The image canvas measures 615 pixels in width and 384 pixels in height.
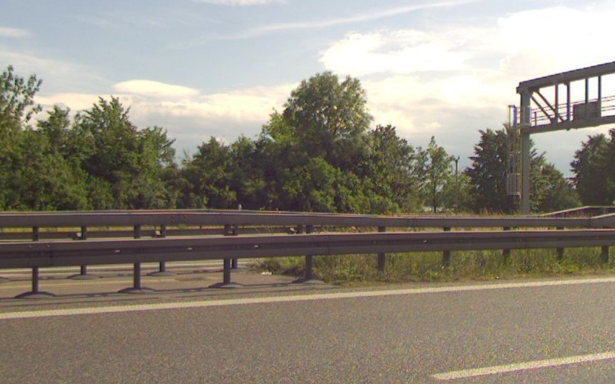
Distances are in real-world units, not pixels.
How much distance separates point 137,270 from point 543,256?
7.13 meters

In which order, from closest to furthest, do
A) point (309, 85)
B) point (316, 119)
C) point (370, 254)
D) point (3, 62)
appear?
1. point (370, 254)
2. point (3, 62)
3. point (309, 85)
4. point (316, 119)

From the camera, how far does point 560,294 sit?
9.61m

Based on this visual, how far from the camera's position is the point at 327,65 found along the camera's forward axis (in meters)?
42.0

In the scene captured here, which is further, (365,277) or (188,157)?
(188,157)

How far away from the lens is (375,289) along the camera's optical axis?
947 centimetres

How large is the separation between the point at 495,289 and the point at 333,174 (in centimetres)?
3123

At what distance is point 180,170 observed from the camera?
127 ft

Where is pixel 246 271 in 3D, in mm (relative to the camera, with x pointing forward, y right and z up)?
(11567, -1018, -1251)

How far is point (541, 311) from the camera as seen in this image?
331 inches

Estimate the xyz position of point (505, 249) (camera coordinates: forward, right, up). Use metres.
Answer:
(12.92, 3.53, -0.98)

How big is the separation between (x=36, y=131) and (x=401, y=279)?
27239mm

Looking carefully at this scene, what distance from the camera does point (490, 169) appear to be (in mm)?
56853

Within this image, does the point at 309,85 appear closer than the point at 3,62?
No

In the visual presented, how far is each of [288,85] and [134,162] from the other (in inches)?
422

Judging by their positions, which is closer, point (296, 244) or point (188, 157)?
point (296, 244)

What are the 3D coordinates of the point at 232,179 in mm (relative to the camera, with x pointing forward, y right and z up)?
(38018, -4096, 644)

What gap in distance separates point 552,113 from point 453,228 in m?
30.1

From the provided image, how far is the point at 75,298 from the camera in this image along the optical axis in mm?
8468

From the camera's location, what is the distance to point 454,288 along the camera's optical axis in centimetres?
986

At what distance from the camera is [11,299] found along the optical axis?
8291 millimetres

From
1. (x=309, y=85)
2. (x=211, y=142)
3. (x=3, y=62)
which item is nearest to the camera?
(x=3, y=62)

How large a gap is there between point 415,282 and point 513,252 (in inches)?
130
